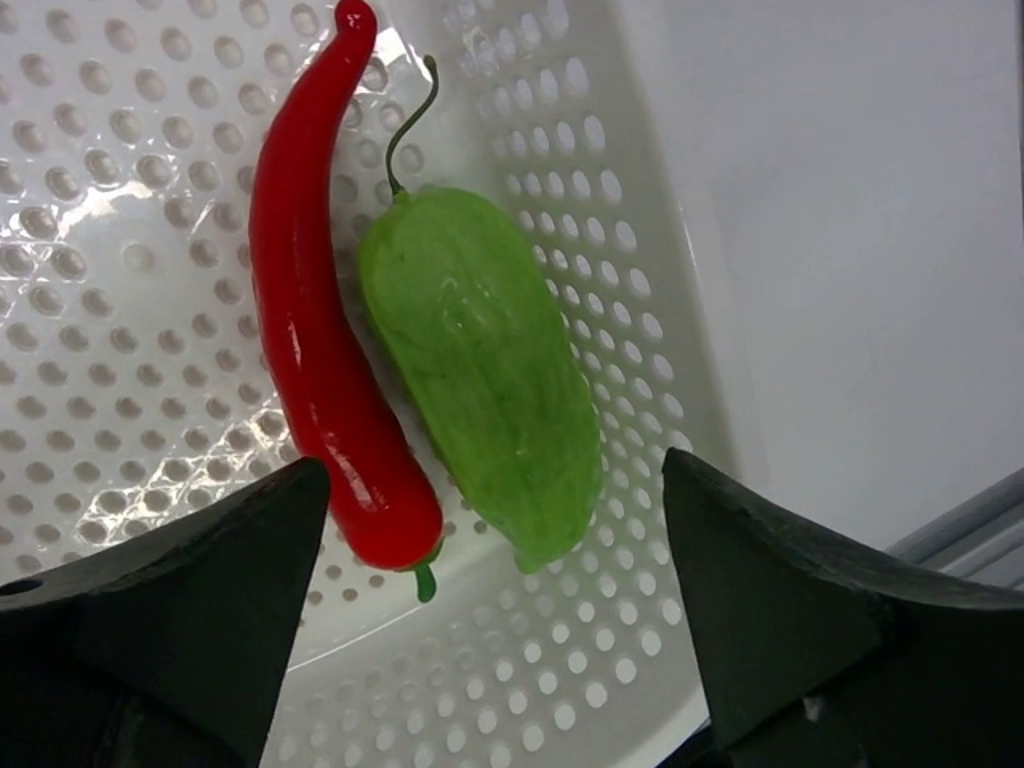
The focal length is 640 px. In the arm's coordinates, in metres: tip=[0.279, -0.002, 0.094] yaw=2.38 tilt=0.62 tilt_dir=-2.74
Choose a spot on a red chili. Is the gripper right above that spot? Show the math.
Red chili: pixel (343, 423)
Going straight down, the gripper lands at: (474, 439)
Error right in the image ≈ -0.033 m
Error up in the image ≈ 0.001 m
Image right, in the arm's axes = (cos(yaw), sin(yaw)) = (cos(2.38), sin(2.38)) = (-0.724, 0.690)
Image up, in the arm's axes = (-sin(yaw), cos(yaw)) = (-0.690, -0.724)
Move = error right * image right + error up * image up = -0.033 * (-0.724, 0.690) + 0.001 * (-0.690, -0.724) = (0.023, -0.023) m
New position = tip + move = (0.279, -0.002) + (0.023, -0.023) = (0.302, -0.025) m
Length of the move = sqrt(0.023^2 + (-0.023)^2) = 0.033 m
Lined up (within 0.02 m)? 0.033 >= 0.02, so no
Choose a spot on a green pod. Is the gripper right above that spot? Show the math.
Green pod: pixel (468, 320)
Going straight down, the gripper lands at: (474, 439)
Error right in the image ≈ -0.001 m
Error up in the image ≈ 0.033 m
Image right, in the arm's axes = (cos(yaw), sin(yaw)) = (cos(2.38), sin(2.38)) = (-0.724, 0.690)
Image up, in the arm's axes = (-sin(yaw), cos(yaw)) = (-0.690, -0.724)
Move = error right * image right + error up * image up = -0.001 * (-0.724, 0.690) + 0.033 * (-0.690, -0.724) = (-0.022, -0.025) m
New position = tip + move = (0.279, -0.002) + (-0.022, -0.025) = (0.257, -0.027) m
Length of the move = sqrt((-0.022)^2 + (-0.025)^2) = 0.033 m
Lined up (within 0.02 m)? 0.033 >= 0.02, so no
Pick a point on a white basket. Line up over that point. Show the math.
White basket: pixel (140, 103)
Going straight down, the gripper lands at: (474, 439)
Error right in the image ≈ -0.076 m
Error up in the image ≈ 0.085 m
Image right, in the arm's axes = (cos(yaw), sin(yaw)) = (cos(2.38), sin(2.38)) = (-0.724, 0.690)
Image up, in the arm's axes = (-sin(yaw), cos(yaw)) = (-0.690, -0.724)
Move = error right * image right + error up * image up = -0.076 * (-0.724, 0.690) + 0.085 * (-0.690, -0.724) = (-0.004, -0.114) m
New position = tip + move = (0.279, -0.002) + (-0.004, -0.114) = (0.275, -0.116) m
Length of the move = sqrt((-0.004)^2 + (-0.114)^2) = 0.114 m
Lined up already (within 0.02 m)? 0.114 >= 0.02, so no
